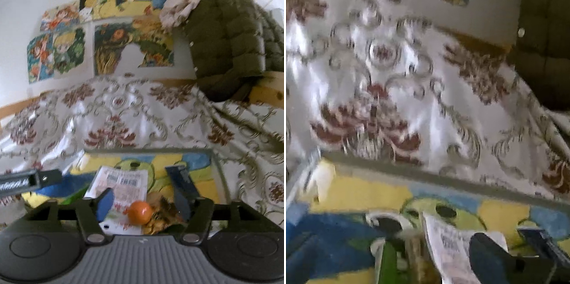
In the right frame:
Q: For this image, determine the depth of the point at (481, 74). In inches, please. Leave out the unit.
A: 25.0
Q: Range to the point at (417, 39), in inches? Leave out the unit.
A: 24.7
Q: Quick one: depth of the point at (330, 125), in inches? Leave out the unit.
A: 16.8
